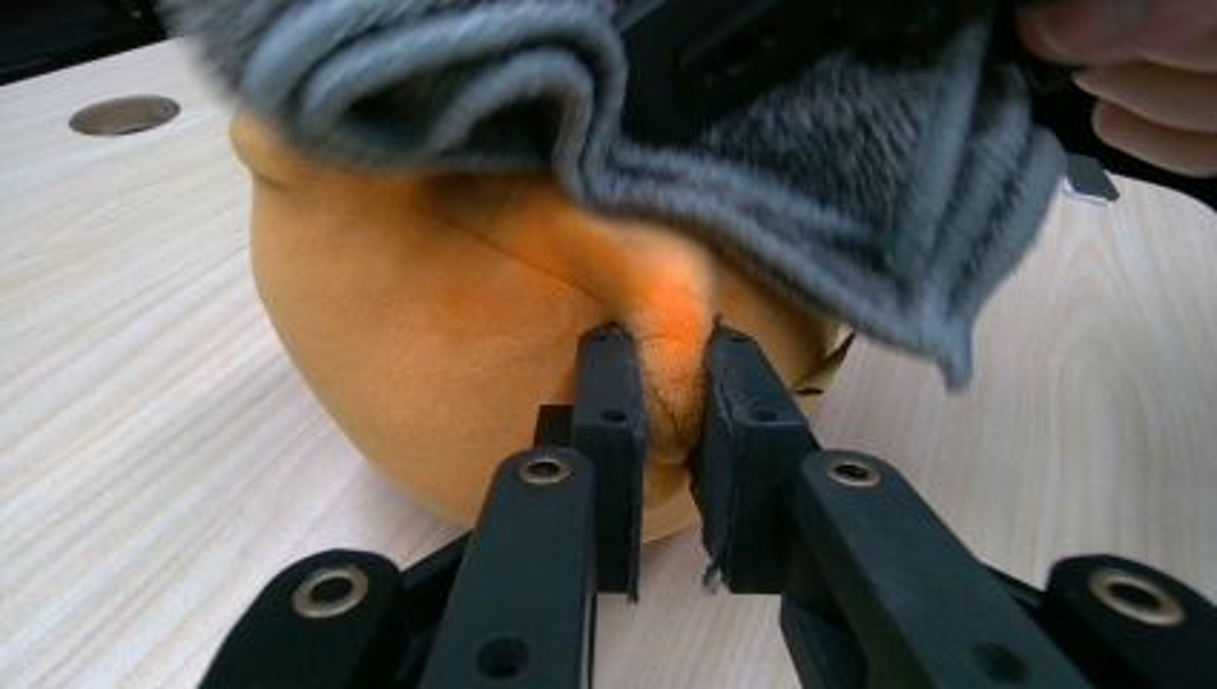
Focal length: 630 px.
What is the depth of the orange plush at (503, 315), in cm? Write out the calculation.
Real size ≈ 6.3 cm
Opposite edges: (425, 501), (558, 187)
Size in the image = √((558 − 425)² + (501 − 187)²) = 341 px
Depth = focal length × real size ÷ size in the image = 630 × 6.3 ÷ 341 = 11.6 cm
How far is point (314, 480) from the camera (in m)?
0.174
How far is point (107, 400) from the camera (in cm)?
19.0
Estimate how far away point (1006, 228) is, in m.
0.105
